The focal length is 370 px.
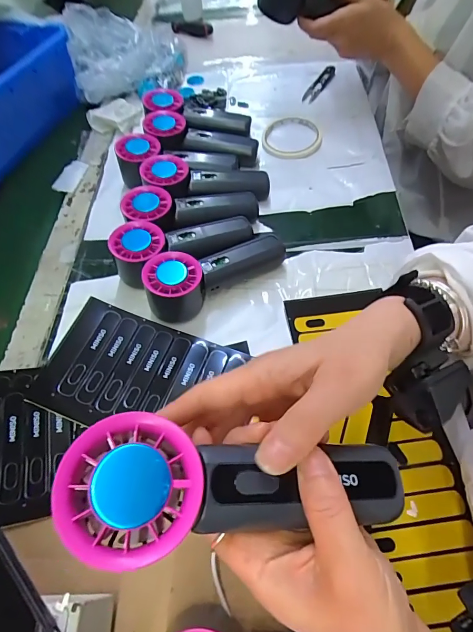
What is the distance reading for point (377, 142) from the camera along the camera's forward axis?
0.52m

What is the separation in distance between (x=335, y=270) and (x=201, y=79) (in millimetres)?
459

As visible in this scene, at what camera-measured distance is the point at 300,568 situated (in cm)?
15.7

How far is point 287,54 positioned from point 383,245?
0.44 meters

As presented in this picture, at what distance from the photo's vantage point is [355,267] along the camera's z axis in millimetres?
416

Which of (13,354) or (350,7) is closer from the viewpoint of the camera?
(13,354)

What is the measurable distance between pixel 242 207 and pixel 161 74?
1.126ft

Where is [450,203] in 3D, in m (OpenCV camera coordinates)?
(0.356, -0.186, 0.616)

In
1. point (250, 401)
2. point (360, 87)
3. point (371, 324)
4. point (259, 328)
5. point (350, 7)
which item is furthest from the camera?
point (360, 87)

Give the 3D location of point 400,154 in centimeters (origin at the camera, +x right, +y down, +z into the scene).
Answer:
(26.1, -25.7, 59.0)

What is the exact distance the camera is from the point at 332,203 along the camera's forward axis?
0.47 metres

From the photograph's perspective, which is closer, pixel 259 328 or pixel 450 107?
pixel 259 328

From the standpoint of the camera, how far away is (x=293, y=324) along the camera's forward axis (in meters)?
0.38

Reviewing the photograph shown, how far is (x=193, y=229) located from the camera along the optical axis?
423mm

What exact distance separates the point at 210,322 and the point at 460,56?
0.44m

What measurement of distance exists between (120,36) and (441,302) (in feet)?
2.44

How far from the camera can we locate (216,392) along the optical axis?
0.20 m

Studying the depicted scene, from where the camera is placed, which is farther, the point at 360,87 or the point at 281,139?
the point at 360,87

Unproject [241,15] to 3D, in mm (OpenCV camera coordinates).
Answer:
(12, -723, 891)

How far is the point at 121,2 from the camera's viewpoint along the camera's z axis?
41.12 inches

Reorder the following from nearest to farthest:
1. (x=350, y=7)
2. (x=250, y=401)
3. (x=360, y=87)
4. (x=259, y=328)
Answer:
(x=250, y=401) → (x=259, y=328) → (x=350, y=7) → (x=360, y=87)

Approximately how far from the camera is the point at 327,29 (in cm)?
46.9

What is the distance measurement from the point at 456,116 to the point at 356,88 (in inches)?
8.48
